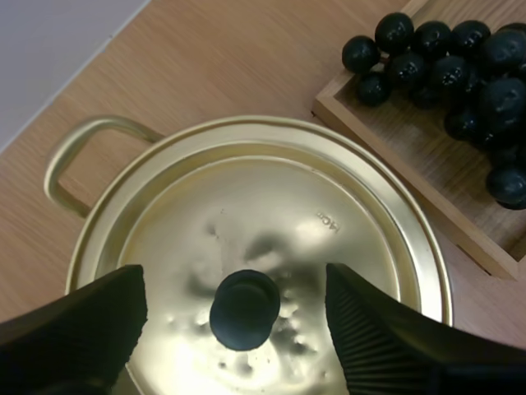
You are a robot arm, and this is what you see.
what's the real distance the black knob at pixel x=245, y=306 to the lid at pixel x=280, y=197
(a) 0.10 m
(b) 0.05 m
(b)
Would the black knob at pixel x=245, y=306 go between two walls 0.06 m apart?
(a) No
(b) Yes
(b)
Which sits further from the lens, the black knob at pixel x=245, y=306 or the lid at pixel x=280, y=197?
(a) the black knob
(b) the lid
(b)
